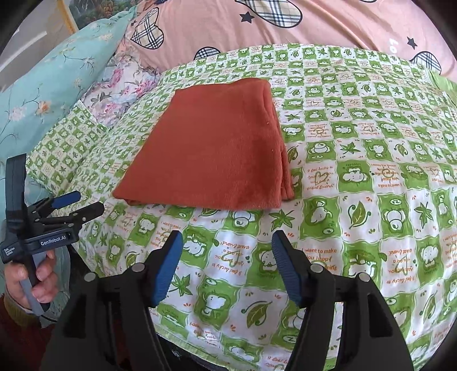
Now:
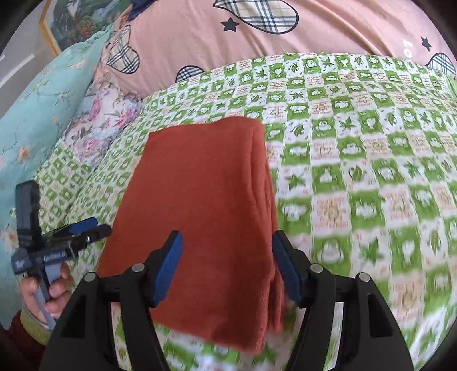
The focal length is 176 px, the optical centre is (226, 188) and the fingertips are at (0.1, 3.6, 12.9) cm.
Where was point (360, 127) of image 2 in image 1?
[342, 92]
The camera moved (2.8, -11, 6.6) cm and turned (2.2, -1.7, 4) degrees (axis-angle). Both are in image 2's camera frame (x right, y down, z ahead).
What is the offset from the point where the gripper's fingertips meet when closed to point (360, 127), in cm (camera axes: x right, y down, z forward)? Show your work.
Same point in image 1: (342, 92)
Lens distortion: too large to triangulate
Estimated depth ≈ 19.3 cm
Right of the camera ≈ 19.9 cm
Down from the camera ≈ -9.0 cm
From the fingertips = (right, down, depth) - fingertips = (19.9, -9.0, 19.3) - (0.1, 3.6, 12.9) = (19.8, -12.6, 6.4) cm
Would closing now pinch that exact spot? no
